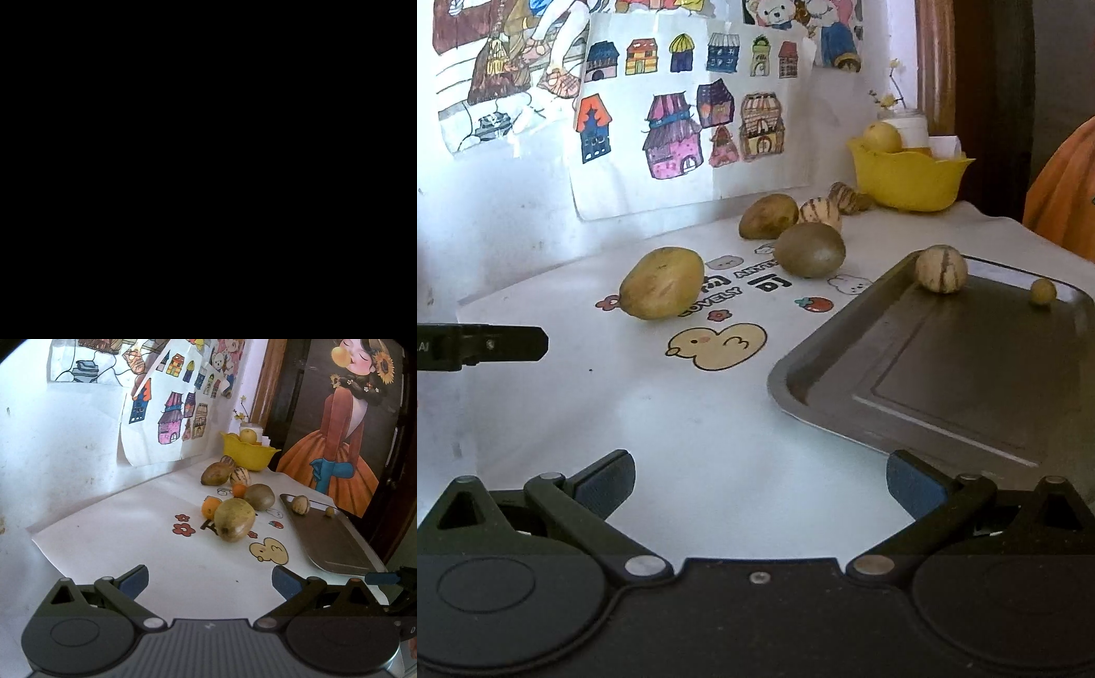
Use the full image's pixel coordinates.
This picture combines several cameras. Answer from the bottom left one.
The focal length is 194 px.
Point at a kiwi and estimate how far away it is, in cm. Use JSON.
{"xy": [259, 496], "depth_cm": 35.7}
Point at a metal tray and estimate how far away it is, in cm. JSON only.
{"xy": [336, 542], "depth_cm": 33.9}
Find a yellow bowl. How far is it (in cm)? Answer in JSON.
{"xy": [248, 453], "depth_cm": 58.1}
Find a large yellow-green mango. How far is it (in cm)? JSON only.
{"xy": [234, 519], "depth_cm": 23.4}
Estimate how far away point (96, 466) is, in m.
0.237
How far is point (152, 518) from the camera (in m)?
0.263
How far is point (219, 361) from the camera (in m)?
0.410
